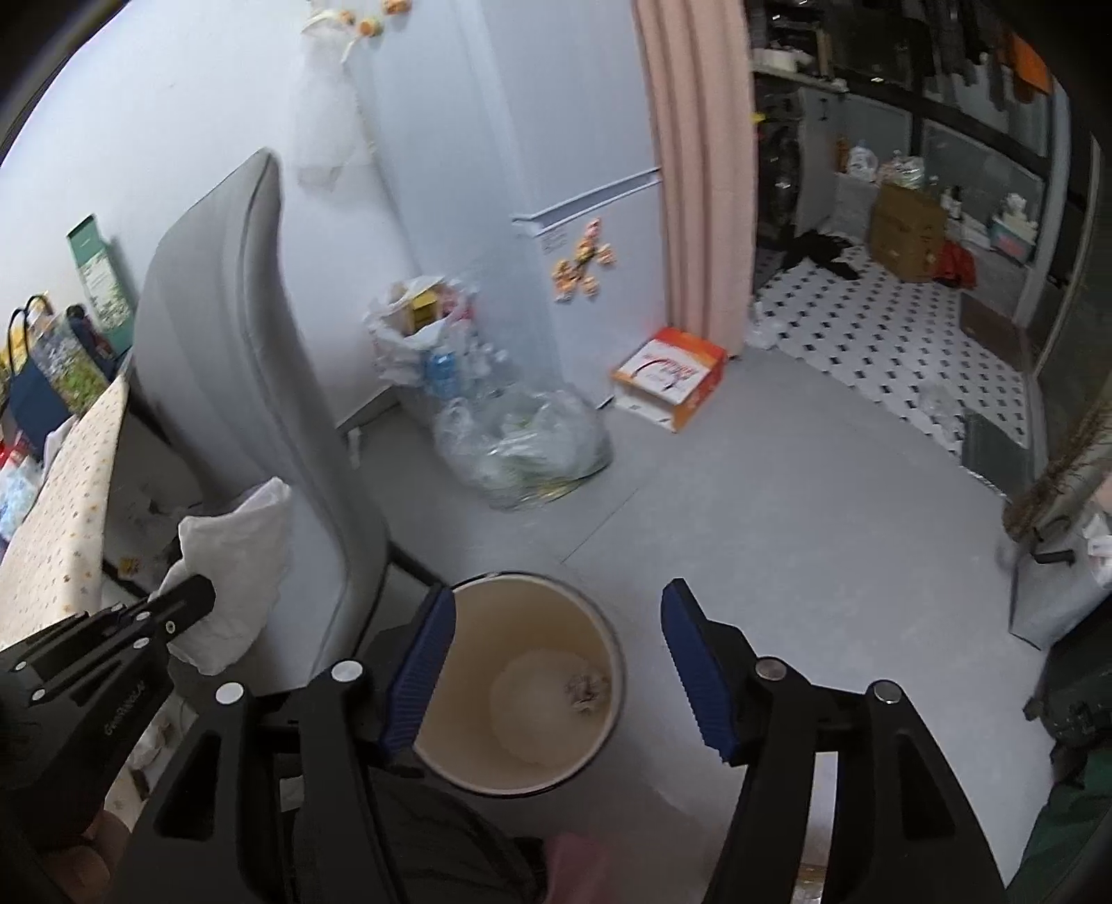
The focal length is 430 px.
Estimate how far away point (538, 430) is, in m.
0.876
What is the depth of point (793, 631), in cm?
72.1
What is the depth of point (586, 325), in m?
0.945
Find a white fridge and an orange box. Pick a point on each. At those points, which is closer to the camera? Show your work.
White fridge: pixel (507, 114), depth ≈ 51.8 cm
Orange box: pixel (669, 377), depth ≈ 105.6 cm
Comparison: 51.8 < 105.6
Closer to the camera: white fridge
